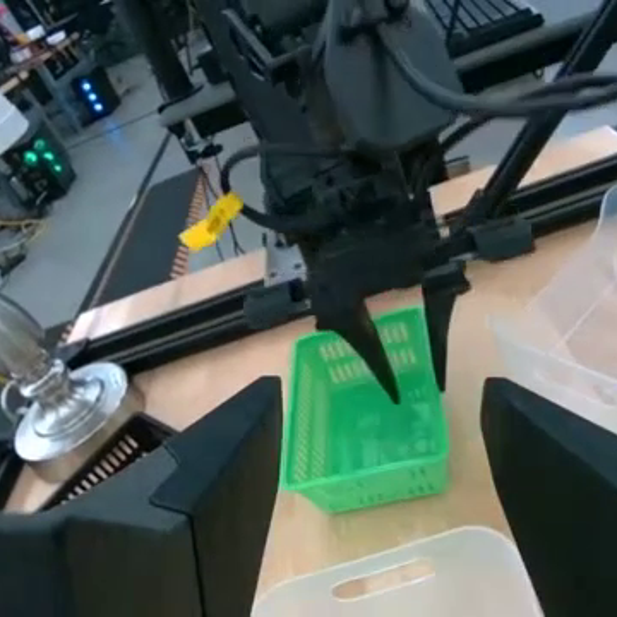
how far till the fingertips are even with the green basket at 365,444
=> About 27.2 centimetres.
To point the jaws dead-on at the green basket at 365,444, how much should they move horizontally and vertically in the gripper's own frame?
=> Right by 1.6 centimetres / down by 18.5 centimetres.
